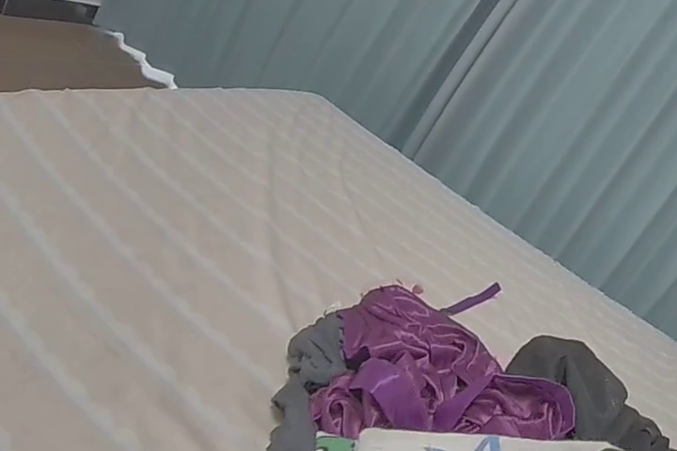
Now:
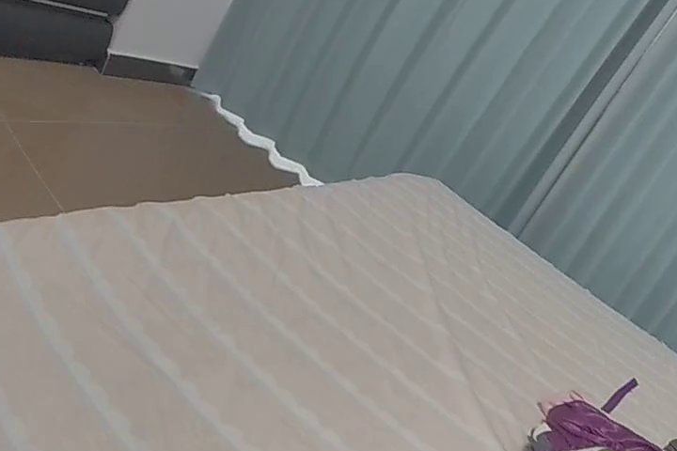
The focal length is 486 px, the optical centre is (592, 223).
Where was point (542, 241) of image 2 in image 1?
[439, 163]
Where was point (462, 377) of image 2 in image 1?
[271, 259]
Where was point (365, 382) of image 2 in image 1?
[148, 250]
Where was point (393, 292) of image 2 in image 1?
[219, 180]
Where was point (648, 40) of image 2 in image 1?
out of view
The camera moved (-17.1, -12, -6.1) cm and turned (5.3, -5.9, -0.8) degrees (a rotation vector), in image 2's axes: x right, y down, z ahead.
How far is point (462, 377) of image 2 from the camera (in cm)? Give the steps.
In image 1: (271, 259)
Lens distortion: too large to triangulate
Depth ≈ 64.3 cm
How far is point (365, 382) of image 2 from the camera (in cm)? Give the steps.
In image 1: (148, 250)
Lens distortion: too large to triangulate
Depth ≈ 51.0 cm
